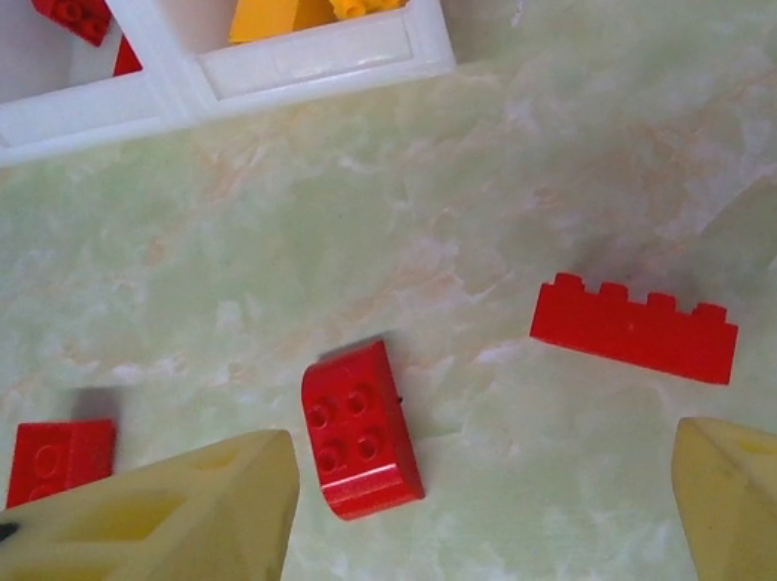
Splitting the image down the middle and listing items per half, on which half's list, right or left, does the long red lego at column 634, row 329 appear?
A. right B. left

A. right

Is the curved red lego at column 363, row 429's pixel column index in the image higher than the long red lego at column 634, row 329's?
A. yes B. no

B. no

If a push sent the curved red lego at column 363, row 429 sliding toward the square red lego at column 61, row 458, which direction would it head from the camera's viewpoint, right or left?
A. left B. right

A. left

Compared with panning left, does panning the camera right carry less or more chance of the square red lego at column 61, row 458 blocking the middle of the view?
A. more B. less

B. less

